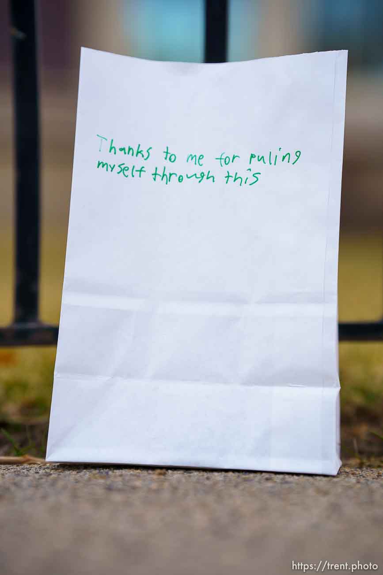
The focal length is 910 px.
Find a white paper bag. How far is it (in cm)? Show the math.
Position in the image: (202, 266)
Edges: (187, 465), (219, 65)
Size in pixels = sqrt((219 - 187)^2 + (465 - 65)^2) = 401 px
Real size ≈ 23.5 cm
Distance from the camera = focal length * real size / size in pixels = 910 * 23.5 / 401 = 53.3 cm
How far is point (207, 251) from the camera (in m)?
0.537
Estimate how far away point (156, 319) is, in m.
0.534
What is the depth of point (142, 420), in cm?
52.7
